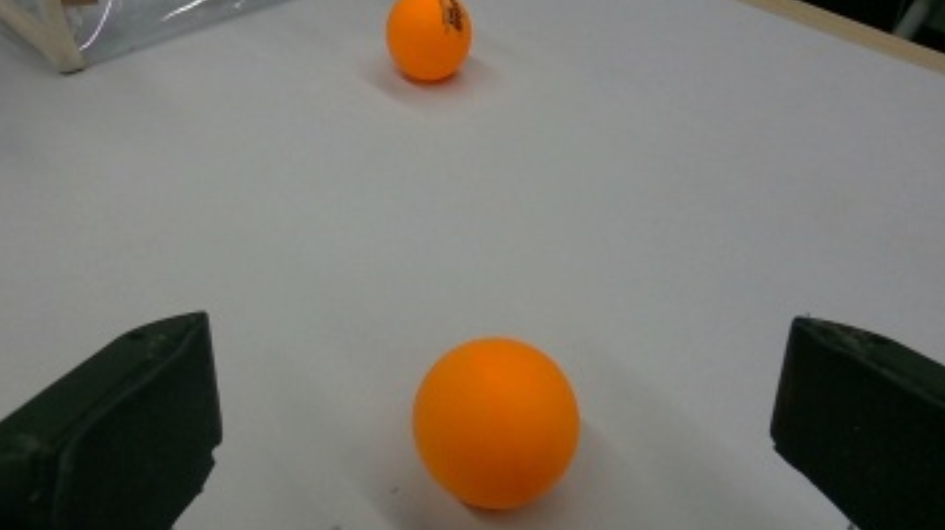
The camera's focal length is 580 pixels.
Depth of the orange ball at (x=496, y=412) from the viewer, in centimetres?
12.4
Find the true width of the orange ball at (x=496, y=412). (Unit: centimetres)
3.8
